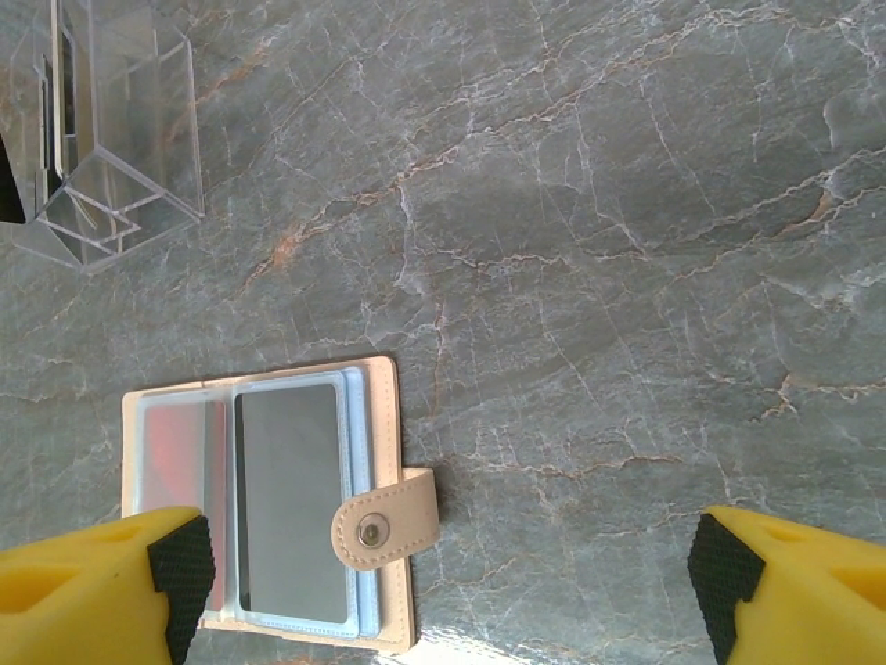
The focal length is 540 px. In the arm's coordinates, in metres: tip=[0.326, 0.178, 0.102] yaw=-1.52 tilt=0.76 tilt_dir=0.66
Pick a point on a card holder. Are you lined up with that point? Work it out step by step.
Card holder: pixel (188, 470)
Where the gripper would land if lowered straight down: (582, 477)
Gap right in the picture ≈ -0.167 m
Gap up in the picture ≈ -0.006 m
Picture right, in the arm's axes = (cos(yaw), sin(yaw)) = (cos(-1.52), sin(-1.52)) = (0.051, -0.999)
Picture up, in the arm's axes = (-sin(yaw), cos(yaw)) = (0.999, 0.051)
Move = gap right · picture right + gap up · picture up = -0.167 · (0.051, -0.999) + (-0.006) · (0.999, 0.051) = (-0.015, 0.167) m
Goal = tip + move = (0.326, 0.178) + (-0.015, 0.167) = (0.311, 0.345) m
Distance to move = √((-0.015)² + 0.167²) = 0.168 m
Lined up (within 0.02 m)? 0.168 ≥ 0.02, so no
